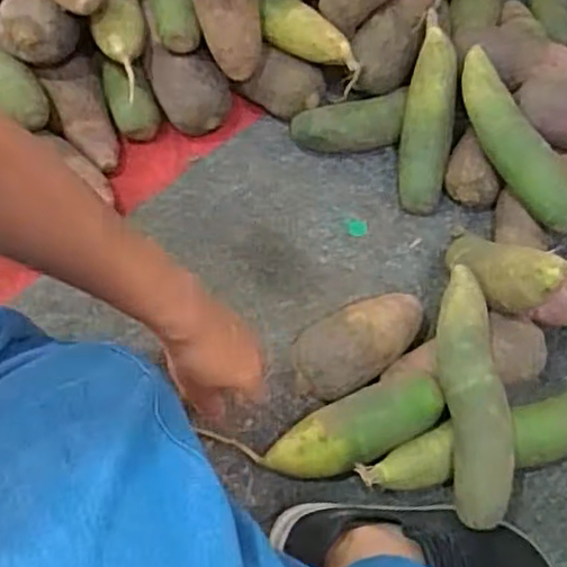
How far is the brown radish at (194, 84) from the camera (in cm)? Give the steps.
Endpoints: (192, 53), (192, 136)
Physical size ≈ 9.4 cm
Size in the image = 136 − 53 = 83 px
Focal length ≈ 690 px
Distance from the camera = focal length × physical size ÷ size in the image = 690 × 9.4 ÷ 83 = 78.1 cm
